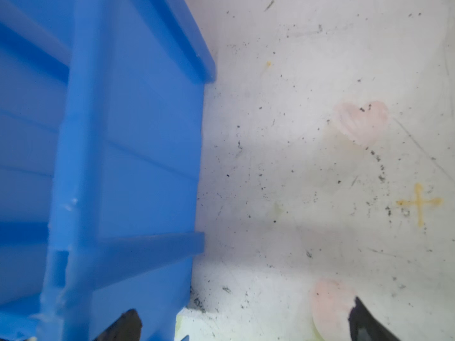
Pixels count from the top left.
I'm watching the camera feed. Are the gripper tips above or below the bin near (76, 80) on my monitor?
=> below
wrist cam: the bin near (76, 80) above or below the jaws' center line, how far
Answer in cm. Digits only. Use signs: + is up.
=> 8.8
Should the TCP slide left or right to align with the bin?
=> left
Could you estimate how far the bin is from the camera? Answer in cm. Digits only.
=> 7.6
